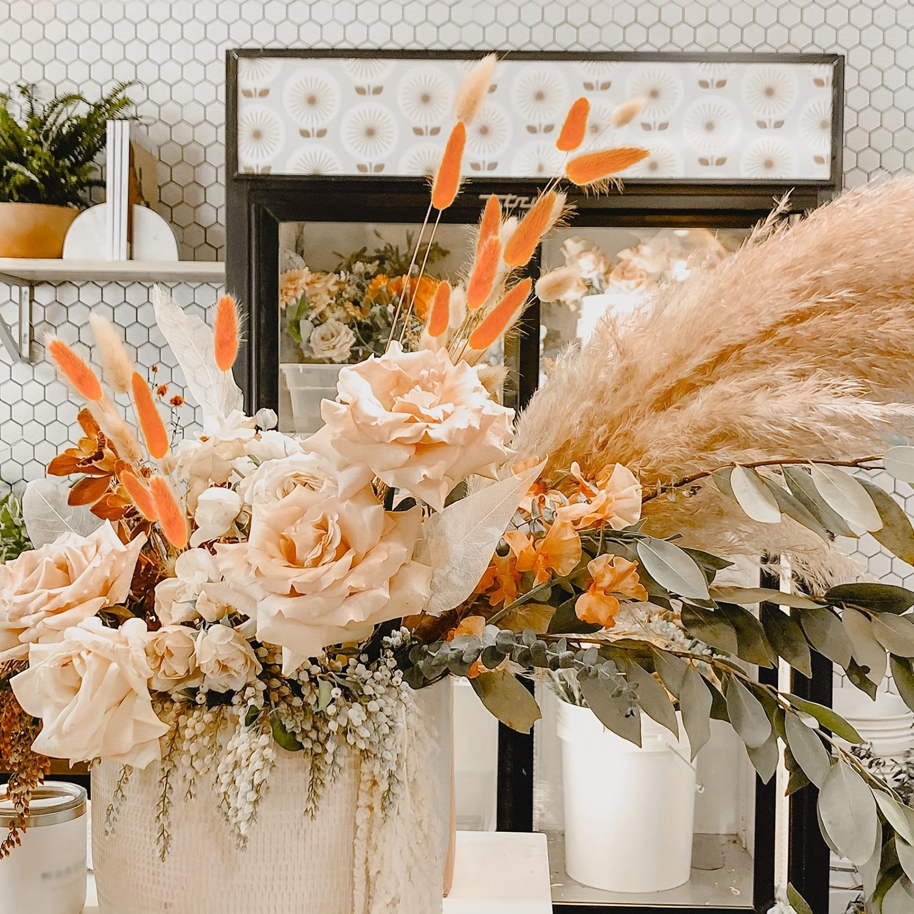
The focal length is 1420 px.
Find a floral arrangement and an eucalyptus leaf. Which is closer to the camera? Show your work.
Floral arrangement: pixel (358, 301), depth ≈ 296.9 cm
Eucalyptus leaf: pixel (848, 813), depth ≈ 84.2 cm
Depths: 84.2 < 296.9
Answer: eucalyptus leaf
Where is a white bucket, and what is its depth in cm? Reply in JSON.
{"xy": [625, 805], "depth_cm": 280.2}
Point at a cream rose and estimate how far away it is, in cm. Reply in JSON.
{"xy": [328, 568], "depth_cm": 81.9}
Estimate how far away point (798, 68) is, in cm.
271.7
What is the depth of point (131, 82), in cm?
336.4
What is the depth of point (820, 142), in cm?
272.3
